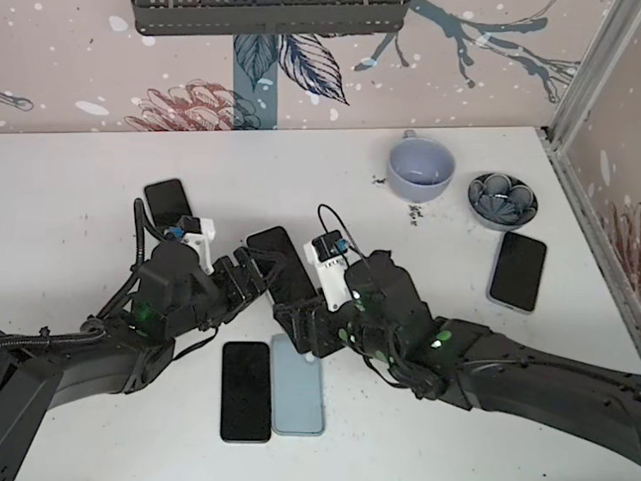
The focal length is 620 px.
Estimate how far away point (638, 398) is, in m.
0.48
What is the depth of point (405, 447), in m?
0.85
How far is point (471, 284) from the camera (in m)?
1.02
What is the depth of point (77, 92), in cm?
122.1
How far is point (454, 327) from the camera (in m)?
0.65
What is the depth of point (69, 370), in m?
0.55
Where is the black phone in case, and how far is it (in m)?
(247, 399), 0.886 m
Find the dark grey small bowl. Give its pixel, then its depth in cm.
(496, 199), 111.4 cm
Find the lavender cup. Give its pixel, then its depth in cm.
(419, 170), 115.3 cm
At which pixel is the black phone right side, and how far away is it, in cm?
(521, 259), 107.5 cm
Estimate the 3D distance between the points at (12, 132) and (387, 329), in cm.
91.2
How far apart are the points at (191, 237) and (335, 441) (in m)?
0.35
